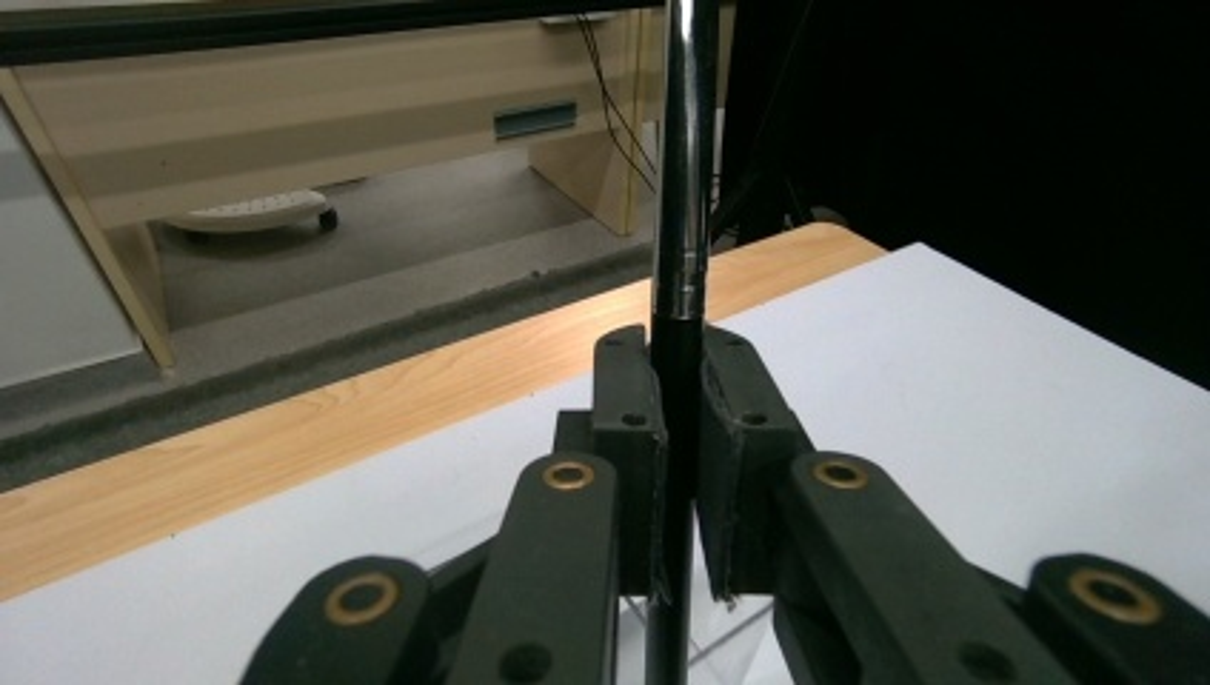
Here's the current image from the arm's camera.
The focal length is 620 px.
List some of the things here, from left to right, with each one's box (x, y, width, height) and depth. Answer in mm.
wooden desk: [0, 225, 882, 374], 328 mm
white paper sheet: [0, 245, 1210, 440], 384 mm
wooden desk: [0, 9, 665, 359], 1052 mm

